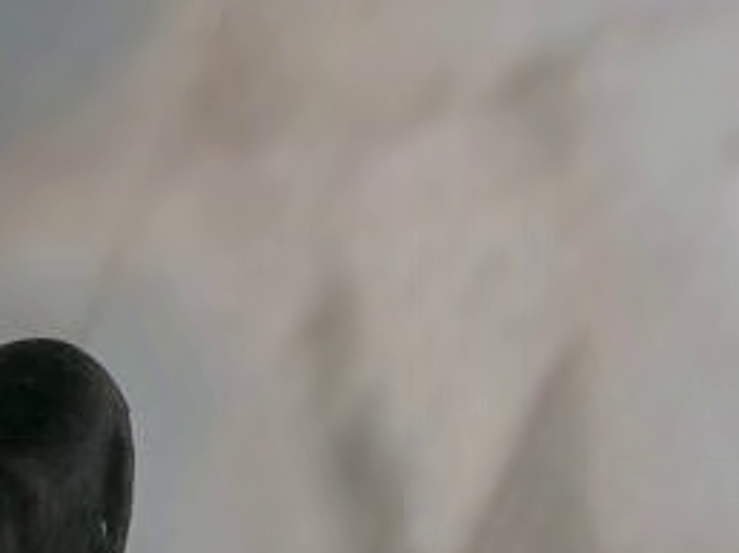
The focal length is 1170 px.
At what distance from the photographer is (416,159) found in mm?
728

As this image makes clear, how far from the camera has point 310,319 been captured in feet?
2.470

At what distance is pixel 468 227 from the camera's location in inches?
27.76

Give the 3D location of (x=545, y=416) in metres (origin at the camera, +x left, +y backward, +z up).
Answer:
(-0.102, -0.677, -0.082)

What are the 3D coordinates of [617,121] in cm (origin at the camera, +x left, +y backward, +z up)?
(-14.1, -67.3, 8.8)

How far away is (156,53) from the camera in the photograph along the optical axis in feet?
2.793

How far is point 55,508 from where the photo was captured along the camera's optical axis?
81mm

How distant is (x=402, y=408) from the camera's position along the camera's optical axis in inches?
28.13

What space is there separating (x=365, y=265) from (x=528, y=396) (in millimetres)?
134

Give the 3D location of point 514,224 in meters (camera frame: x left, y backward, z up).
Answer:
(-0.085, -0.693, 0.030)

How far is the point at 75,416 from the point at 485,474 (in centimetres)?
61.8

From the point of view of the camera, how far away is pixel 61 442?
3.35 inches

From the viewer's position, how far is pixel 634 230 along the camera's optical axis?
2.187 feet

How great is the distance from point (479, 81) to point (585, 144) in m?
0.079

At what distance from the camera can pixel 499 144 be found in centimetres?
70.0
